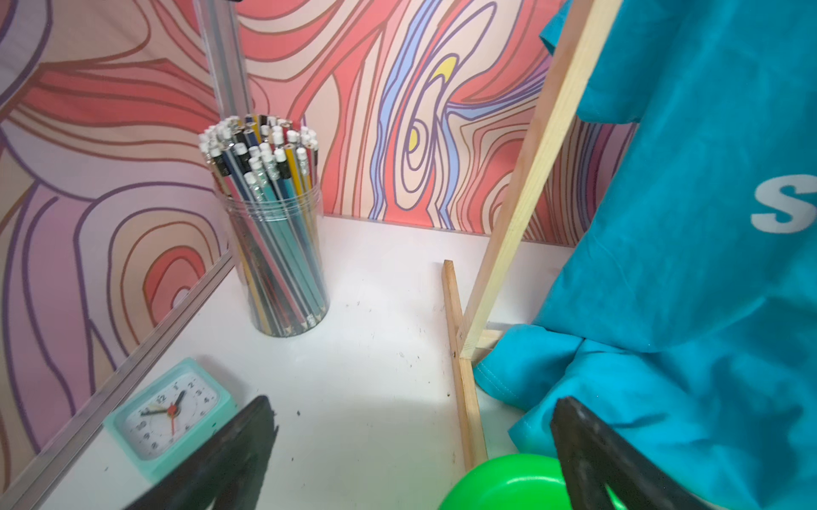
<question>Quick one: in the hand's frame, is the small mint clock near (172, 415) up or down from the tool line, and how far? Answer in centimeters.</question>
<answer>Down 10.7 centimeters</answer>
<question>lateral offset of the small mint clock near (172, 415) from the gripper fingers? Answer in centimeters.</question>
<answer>Left 17.4 centimeters</answer>
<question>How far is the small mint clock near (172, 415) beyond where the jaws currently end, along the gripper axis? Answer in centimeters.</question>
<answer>Roughly 7.3 centimeters</answer>
